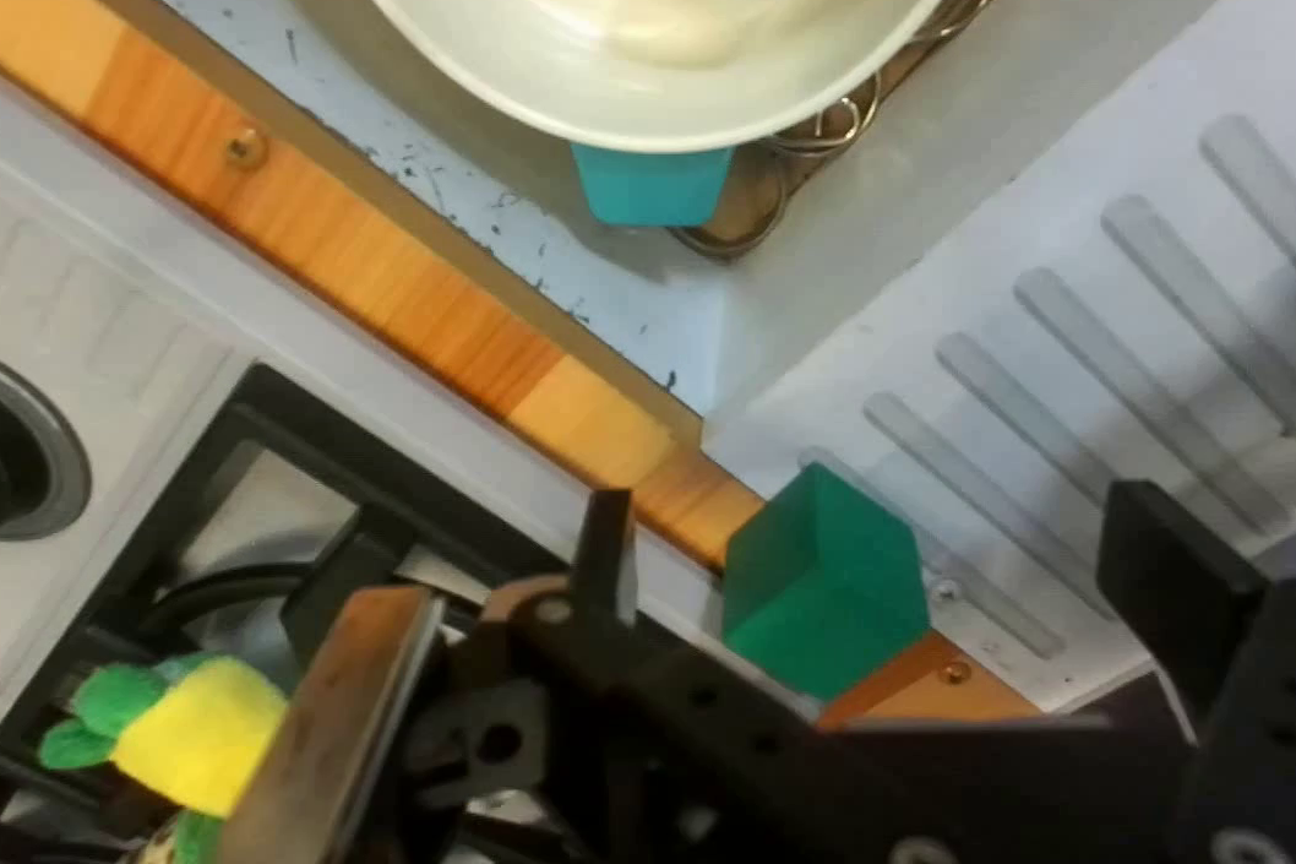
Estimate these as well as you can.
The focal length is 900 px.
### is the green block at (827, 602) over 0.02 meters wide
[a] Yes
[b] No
[a]

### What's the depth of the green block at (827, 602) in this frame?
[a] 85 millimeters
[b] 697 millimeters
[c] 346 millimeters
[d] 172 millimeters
[d]

